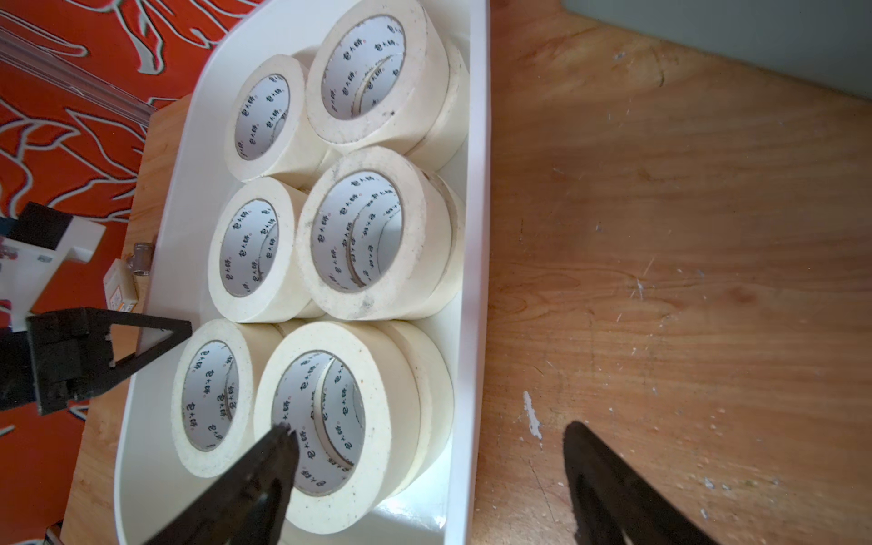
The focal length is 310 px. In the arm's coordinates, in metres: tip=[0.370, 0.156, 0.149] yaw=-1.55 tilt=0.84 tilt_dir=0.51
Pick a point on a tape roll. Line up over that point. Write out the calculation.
Tape roll: at (201, 445)
Spot straight below the gripper: (476, 414)
Gap right in the image ≈ -0.254 m
Gap up in the image ≈ -0.050 m
Image right, in the arm's axes = (cos(yaw), sin(yaw)) = (cos(-1.55), sin(-1.55)) = (0.021, -1.000)
Image up, in the arm's axes = (-sin(yaw), cos(yaw)) = (1.000, 0.021)
Move = gap right × image right + gap up × image up = -0.254 × (0.021, -1.000) + (-0.050) × (1.000, 0.021) = (-0.055, 0.253) m
Target = tip + move = (0.370, 0.156) + (-0.055, 0.253) = (0.315, 0.409) m
Distance to move = √((-0.055)² + 0.253²) = 0.259 m
Lined up to begin with (within 0.02 m)? 0.259 ≥ 0.02, so no
